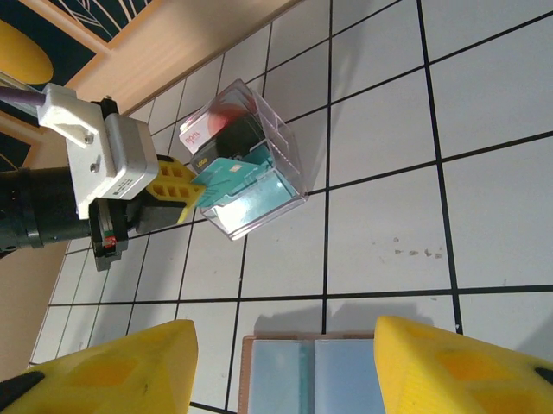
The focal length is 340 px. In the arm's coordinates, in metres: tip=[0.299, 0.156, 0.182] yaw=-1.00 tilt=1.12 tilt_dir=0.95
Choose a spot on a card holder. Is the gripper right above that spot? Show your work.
Card holder: pixel (346, 379)
Spot straight below the gripper: (452, 373)
Offset right in the picture ≈ -0.070 m
Offset up in the picture ≈ 0.000 m
Picture right, in the arm's axes = (cos(yaw), sin(yaw)) = (cos(-1.00), sin(-1.00)) = (0.540, -0.841)
Picture up, in the arm's axes = (-sin(yaw), cos(yaw)) = (0.841, 0.540)
Move = offset right × picture right + offset up × picture up = -0.070 × (0.540, -0.841) + 0.000 × (0.841, 0.540) = (-0.038, 0.059) m
Goal = tip + move = (0.299, 0.156) + (-0.038, 0.059) = (0.261, 0.215) m
Distance to move = √((-0.038)² + 0.059²) = 0.070 m
Lined up (within 0.02 m)? 0.070 ≥ 0.02, so no
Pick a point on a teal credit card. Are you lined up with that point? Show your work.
Teal credit card: pixel (229, 171)
Spot straight below the gripper: (452, 373)
Offset right in the picture ≈ -0.130 m
Offset up in the picture ≈ 0.171 m
Picture right, in the arm's axes = (cos(yaw), sin(yaw)) = (cos(-1.00), sin(-1.00)) = (0.540, -0.841)
Picture up, in the arm's axes = (-sin(yaw), cos(yaw)) = (0.841, 0.540)
Move = offset right × picture right + offset up × picture up = -0.130 × (0.540, -0.841) + 0.171 × (0.841, 0.540) = (0.074, 0.202) m
Goal = tip + move = (0.299, 0.156) + (0.074, 0.202) = (0.373, 0.358) m
Distance to move = √(0.074² + 0.202²) = 0.215 m
Lined up (within 0.02 m)? 0.215 ≥ 0.02, so no
